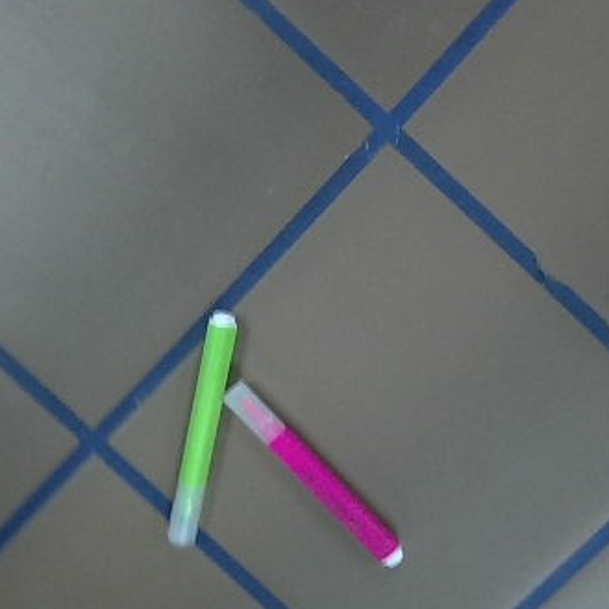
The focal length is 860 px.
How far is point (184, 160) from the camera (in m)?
0.462
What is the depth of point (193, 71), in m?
0.456
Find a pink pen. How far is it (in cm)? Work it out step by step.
Position in the image: (323, 480)
Edge pixels: (231, 388), (400, 562)
Apparent size = sqrt((400 - 231)^2 + (562 - 388)^2) = 243 px
True size ≈ 13.5 cm
Distance from the camera = focal length * true size / apparent size = 860 * 13.5 / 243 = 47.8 cm
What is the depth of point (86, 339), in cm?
48.0
